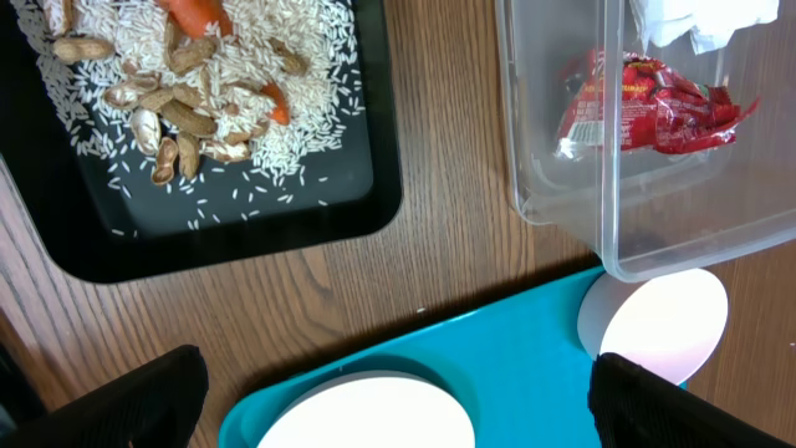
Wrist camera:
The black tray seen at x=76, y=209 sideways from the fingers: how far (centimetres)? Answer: left by 18.1
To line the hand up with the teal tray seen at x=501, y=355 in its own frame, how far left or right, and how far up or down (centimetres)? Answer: right by 8.7, down by 18.0
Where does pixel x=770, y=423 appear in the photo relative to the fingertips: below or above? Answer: Below.
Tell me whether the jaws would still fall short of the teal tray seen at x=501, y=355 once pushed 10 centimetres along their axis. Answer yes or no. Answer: Yes.
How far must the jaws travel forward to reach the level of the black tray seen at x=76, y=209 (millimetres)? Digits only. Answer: 134
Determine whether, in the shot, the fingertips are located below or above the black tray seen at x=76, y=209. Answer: Below.
